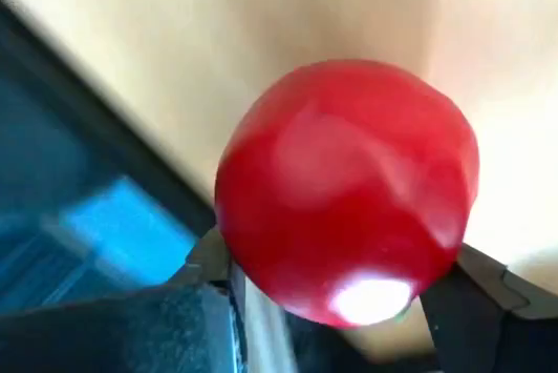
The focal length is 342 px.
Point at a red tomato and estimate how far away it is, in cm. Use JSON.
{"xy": [348, 184], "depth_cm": 6.3}
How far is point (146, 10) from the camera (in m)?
0.124
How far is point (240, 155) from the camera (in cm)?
7.0
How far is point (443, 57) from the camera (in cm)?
11.1
